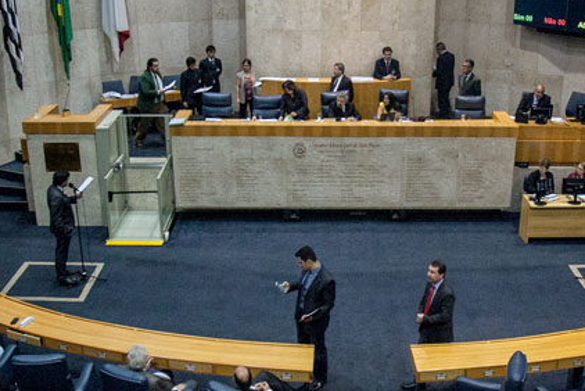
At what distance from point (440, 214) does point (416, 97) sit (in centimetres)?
401

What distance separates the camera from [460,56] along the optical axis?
16878 millimetres

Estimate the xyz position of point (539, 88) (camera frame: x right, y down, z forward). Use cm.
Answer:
(413, -179, 1342)

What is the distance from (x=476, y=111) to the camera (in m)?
14.0

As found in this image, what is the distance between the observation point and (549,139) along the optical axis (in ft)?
43.1

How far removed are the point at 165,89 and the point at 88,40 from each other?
1971 mm

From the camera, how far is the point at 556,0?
14635mm

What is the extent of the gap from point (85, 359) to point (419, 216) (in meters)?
5.86

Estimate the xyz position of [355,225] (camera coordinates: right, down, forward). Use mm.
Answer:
(985, 461, 12579)

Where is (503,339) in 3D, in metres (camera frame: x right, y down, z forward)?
(2.28, 1.54, 8.67)

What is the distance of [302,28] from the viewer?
15.9m

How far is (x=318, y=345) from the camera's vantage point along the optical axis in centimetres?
821

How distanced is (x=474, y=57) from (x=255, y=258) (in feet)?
25.6

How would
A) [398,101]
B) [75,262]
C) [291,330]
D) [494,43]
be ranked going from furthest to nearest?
[494,43]
[398,101]
[75,262]
[291,330]

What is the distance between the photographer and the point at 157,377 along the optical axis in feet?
23.1

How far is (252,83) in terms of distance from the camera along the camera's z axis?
14647 millimetres

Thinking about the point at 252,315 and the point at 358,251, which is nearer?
the point at 252,315

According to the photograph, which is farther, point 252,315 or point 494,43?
point 494,43

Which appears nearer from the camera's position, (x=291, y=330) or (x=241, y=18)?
(x=291, y=330)

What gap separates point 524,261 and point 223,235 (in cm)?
438

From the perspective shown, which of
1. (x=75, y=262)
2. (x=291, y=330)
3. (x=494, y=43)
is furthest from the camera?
(x=494, y=43)

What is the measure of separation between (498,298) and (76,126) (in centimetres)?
628

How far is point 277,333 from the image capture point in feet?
30.7
